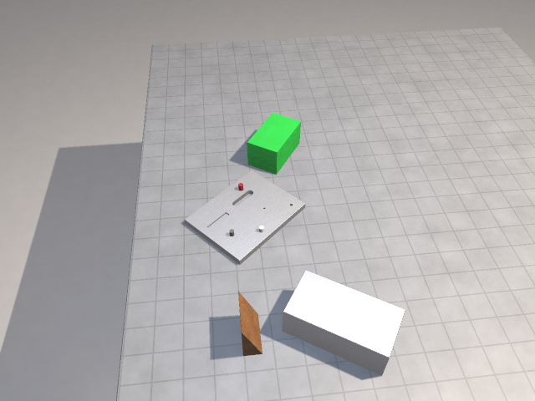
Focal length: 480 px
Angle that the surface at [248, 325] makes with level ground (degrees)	68 degrees
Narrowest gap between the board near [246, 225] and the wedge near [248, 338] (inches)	4.3 in
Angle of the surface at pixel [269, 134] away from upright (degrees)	90 degrees
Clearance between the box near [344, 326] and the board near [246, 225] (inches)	4.9 in
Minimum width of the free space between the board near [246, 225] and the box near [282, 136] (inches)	1.0 in
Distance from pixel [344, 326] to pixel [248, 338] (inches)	6.0 in
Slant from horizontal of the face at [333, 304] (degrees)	0 degrees
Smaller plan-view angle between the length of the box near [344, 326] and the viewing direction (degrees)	64 degrees
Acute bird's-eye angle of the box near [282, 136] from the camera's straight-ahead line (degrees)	27 degrees
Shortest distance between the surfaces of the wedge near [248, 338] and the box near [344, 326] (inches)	1.5 in
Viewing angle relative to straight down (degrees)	44 degrees
